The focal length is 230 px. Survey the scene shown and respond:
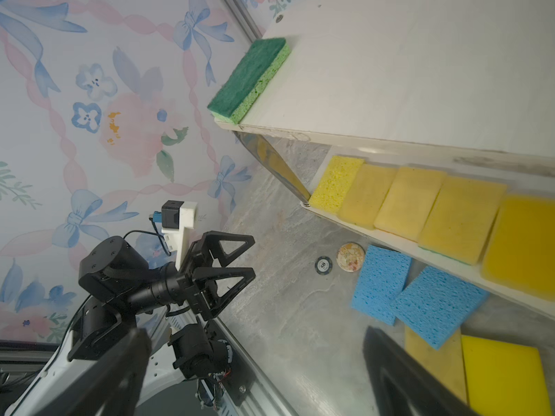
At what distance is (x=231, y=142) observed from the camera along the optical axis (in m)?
0.777

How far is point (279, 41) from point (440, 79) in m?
0.196

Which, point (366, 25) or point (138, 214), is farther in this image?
point (138, 214)

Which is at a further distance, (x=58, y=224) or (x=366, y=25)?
(x=58, y=224)

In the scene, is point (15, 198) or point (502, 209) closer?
point (502, 209)

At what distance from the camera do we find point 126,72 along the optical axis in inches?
20.33

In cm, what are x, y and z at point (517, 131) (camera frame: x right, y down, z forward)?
(12.5, -3.8, 13.6)

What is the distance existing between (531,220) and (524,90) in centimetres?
26.2

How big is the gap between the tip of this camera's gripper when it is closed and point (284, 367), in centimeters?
47.0

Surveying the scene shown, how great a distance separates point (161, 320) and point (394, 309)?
0.696 m

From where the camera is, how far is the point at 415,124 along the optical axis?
0.168 m

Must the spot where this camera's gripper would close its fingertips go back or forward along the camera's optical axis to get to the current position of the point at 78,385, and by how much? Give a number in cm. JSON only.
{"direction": "back", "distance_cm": 3.3}

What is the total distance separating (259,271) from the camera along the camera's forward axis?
0.621 metres

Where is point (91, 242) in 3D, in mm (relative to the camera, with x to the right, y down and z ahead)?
(-479, 83, 555)

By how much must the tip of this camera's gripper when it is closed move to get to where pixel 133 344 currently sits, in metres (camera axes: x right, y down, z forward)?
(-0.042, -0.005, -0.015)

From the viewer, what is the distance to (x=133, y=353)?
78mm

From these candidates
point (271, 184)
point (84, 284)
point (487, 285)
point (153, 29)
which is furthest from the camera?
point (271, 184)

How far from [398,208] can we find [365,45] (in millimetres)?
268

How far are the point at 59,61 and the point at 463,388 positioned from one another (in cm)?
86.2

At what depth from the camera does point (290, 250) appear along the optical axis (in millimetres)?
597

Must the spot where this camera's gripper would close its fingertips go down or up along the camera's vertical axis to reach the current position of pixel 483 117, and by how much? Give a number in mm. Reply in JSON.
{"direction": "up", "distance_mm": 100}

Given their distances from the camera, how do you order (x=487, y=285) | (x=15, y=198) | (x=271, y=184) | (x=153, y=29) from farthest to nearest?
(x=271, y=184)
(x=153, y=29)
(x=15, y=198)
(x=487, y=285)

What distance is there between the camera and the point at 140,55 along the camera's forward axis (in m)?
0.531

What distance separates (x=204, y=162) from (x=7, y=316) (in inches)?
23.36

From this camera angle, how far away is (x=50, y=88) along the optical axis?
427 millimetres

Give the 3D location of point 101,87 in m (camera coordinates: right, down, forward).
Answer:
(-0.398, -0.254, 0.488)

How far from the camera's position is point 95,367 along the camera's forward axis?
0.068 m
